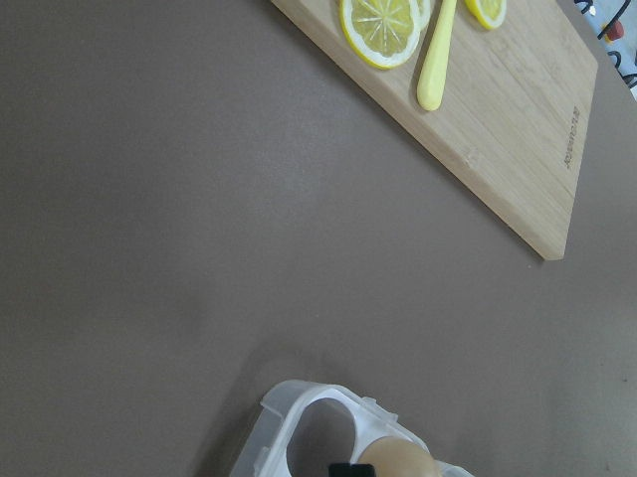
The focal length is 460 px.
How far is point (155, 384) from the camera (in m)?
0.211
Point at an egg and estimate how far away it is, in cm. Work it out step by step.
Pixel: (394, 456)
Edge pixels: (359, 457), (431, 457)
Size in the image = 431 − 359 = 72 px
Real size ≈ 3.6 cm
Depth = focal length × real size / size in the image = 460 × 3.6 / 72 = 23.0 cm
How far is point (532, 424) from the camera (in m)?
0.383
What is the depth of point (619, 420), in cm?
47.6
